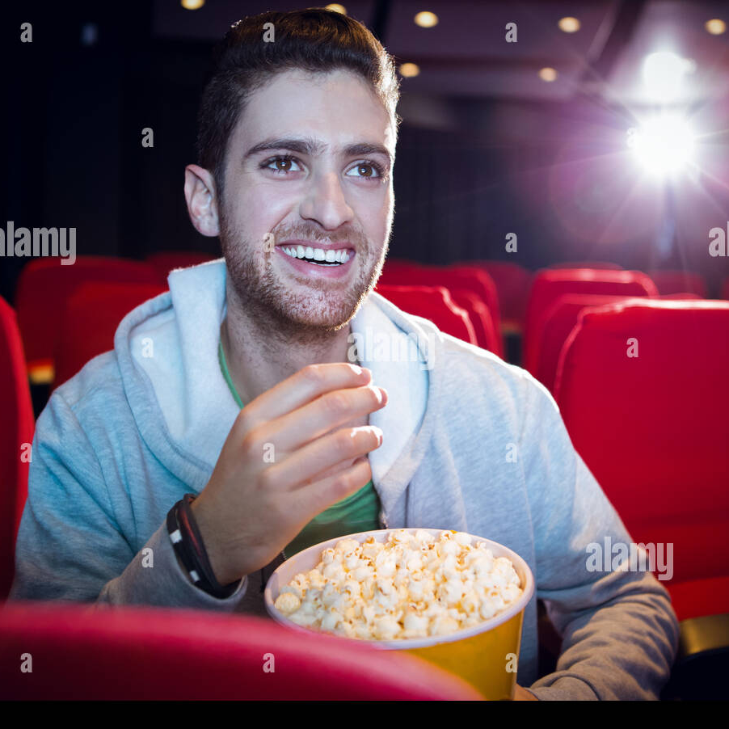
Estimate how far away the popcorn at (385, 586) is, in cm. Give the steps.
Opposite edges: (274, 600), (524, 580)
True size ≈ 20.4 cm
Apparent size = √((524 - 274)² + (600 - 580)²) = 251 px
Focal length ≈ 660 px
Distance from the camera = focal length · true size / apparent size = 660 · 20.4 / 251 = 53.6 cm
